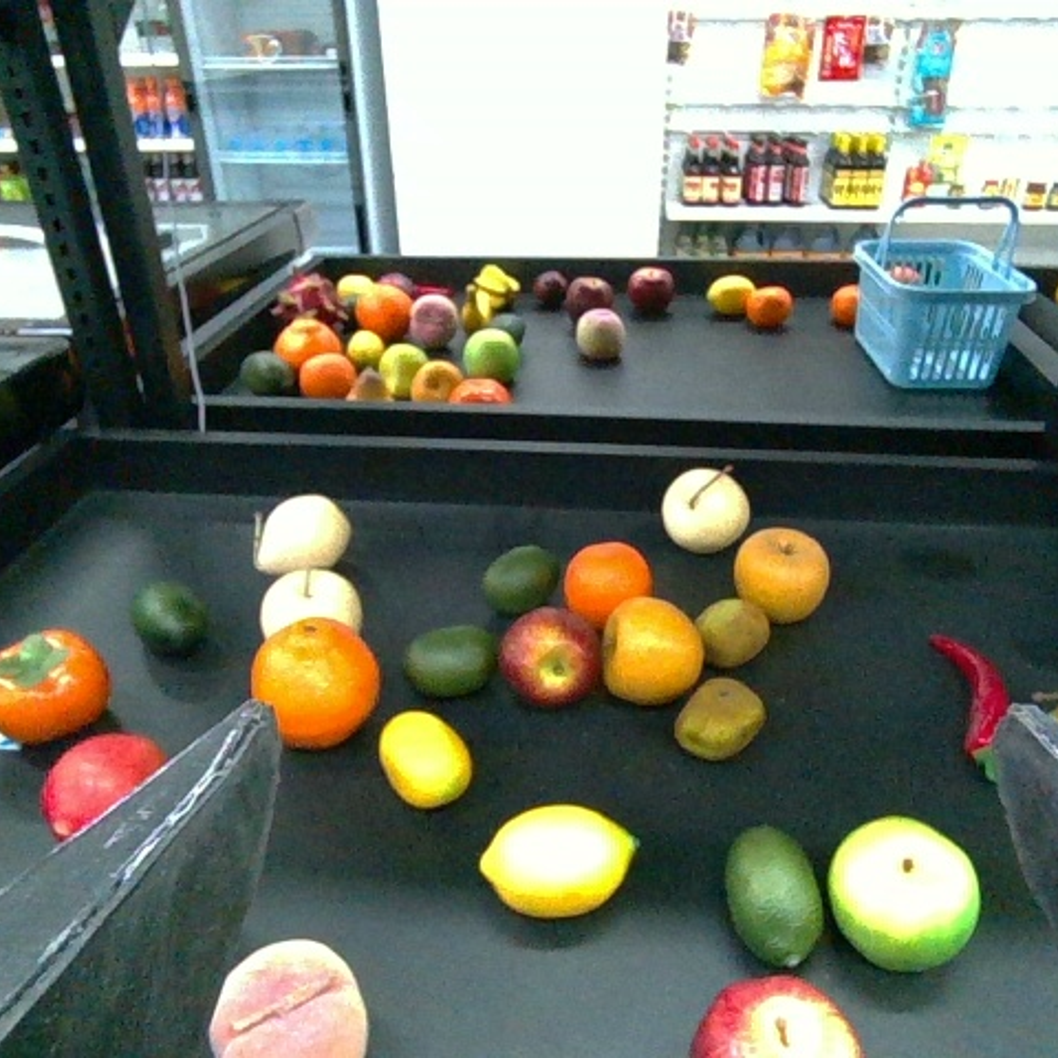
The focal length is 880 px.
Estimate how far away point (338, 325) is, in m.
1.789
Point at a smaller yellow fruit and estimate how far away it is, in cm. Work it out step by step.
Pixel: (426, 757)
Endpoints: (386, 724), (460, 797)
Span in the image = √((460 - 386)² + (797 - 724)²) = 104 px
Physical span ≈ 7.7 cm
Depth = focal length × physical span / span in the image = 880 × 7.7 / 104 = 65.2 cm
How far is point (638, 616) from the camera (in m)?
0.722
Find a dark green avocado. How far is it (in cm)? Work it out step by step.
Pixel: (770, 893)
Endpoints: (728, 904), (817, 889)
Span in the image = √((817 - 728)² + (904 - 889)²) = 90 px
Physical span ≈ 5.5 cm
Depth = focal length × physical span / span in the image = 880 × 5.5 / 90 = 53.8 cm
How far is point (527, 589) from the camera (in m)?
0.835
